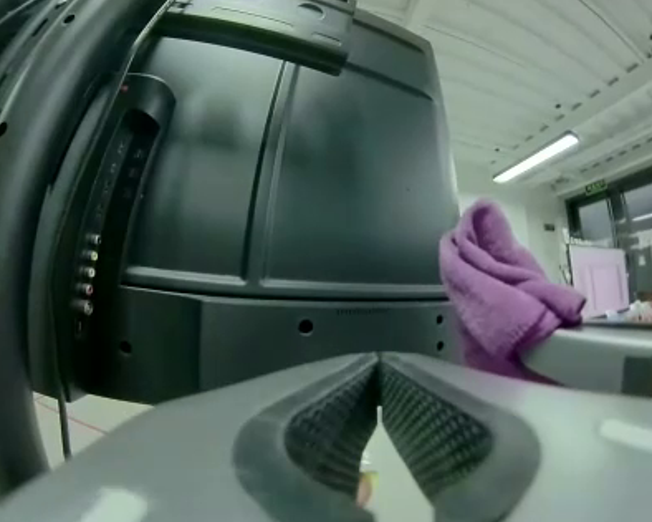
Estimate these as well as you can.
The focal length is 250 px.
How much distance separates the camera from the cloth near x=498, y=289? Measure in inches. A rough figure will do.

approx. 5 in

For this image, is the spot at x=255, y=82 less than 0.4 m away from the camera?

yes

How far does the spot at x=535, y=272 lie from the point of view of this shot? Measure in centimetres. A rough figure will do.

approx. 11 cm

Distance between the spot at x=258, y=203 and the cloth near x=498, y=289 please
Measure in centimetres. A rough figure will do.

approx. 22 cm

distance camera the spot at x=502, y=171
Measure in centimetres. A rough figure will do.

approx. 227 cm

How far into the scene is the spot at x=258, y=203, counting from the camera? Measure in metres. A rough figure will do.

approx. 0.24 m

